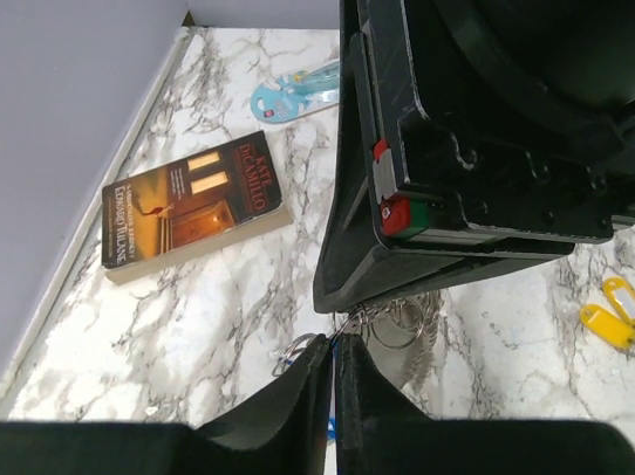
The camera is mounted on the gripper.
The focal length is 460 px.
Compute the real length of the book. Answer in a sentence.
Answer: I make the book about 196 millimeters.
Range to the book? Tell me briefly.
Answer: Around 490 millimeters.
